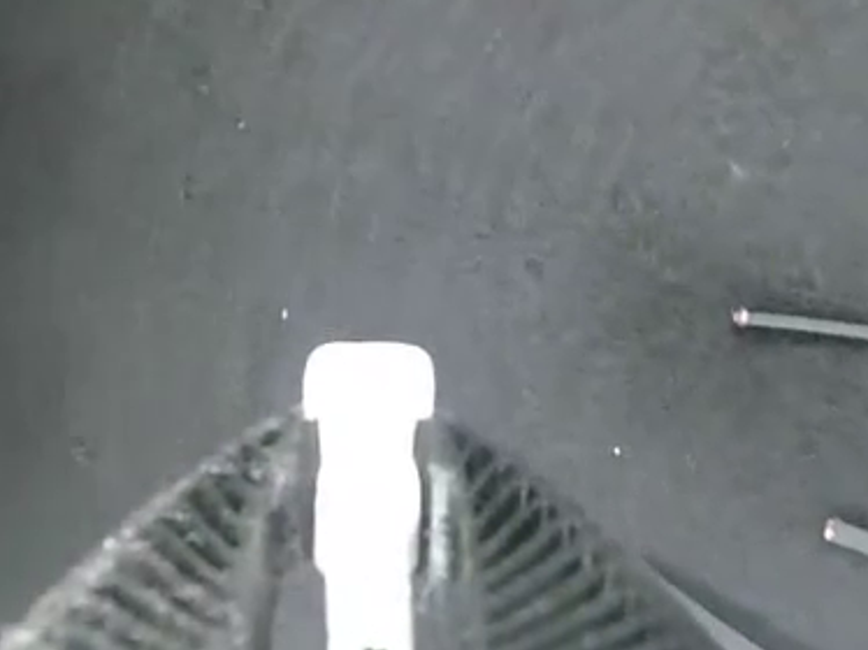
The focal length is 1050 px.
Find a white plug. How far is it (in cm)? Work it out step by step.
Position in the image: (367, 393)
Edge pixels: (316, 522), (418, 522)
Apparent span = 418 - 316 = 102 px
True span ≈ 1.2 cm
Distance = focal length · true span / apparent span = 1050 · 1.2 / 102 = 12.4 cm
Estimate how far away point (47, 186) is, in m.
0.178
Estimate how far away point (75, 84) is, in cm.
17.4
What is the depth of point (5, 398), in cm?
18.6
